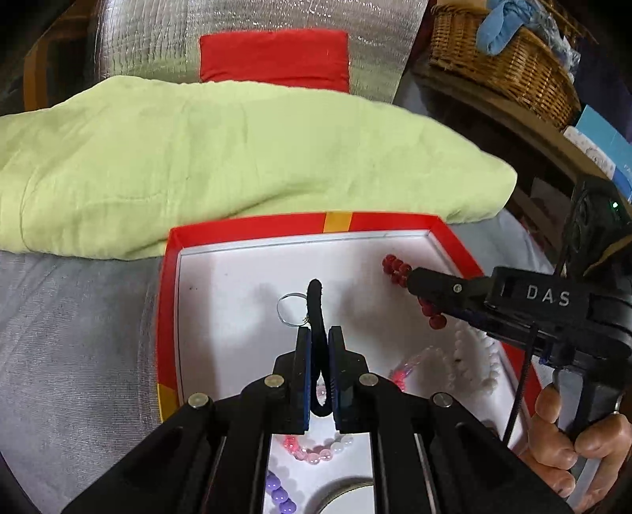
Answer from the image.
pixel 458,270 minus pixel 149,205 depth: 3in
pixel 305,443 minus pixel 175,413 depth: 2in
pixel 457,123 minus pixel 281,246 depth: 20in
depth at pixel 263,194: 7in
true distance pixel 149,205 to pixel 458,270: 11in
estimated 3D distance, pixel 305,443 to pixel 457,123: 42in
point-to-point distance pixel 263,194–pixel 281,246: 2in
